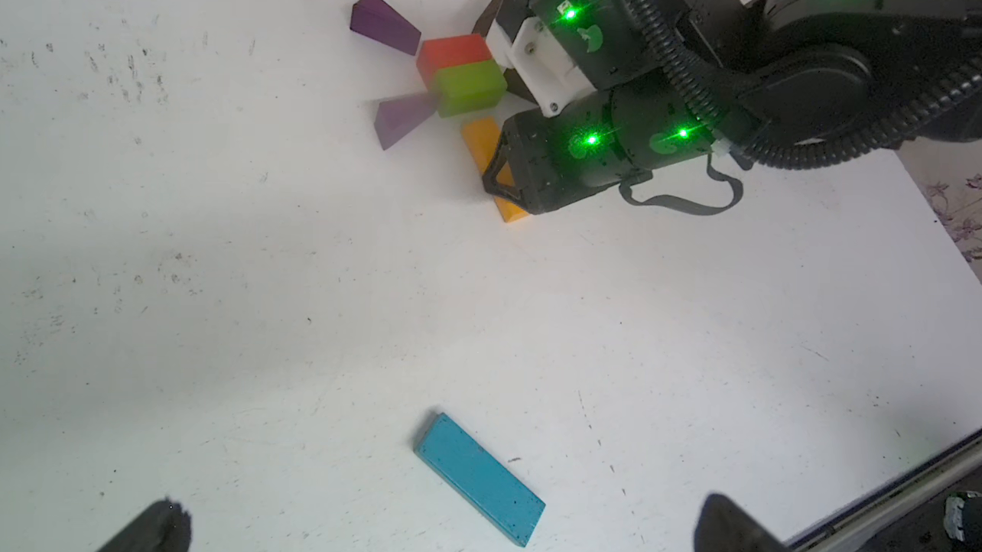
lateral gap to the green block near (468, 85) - right: 2 centimeters
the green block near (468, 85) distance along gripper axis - 39 centimeters
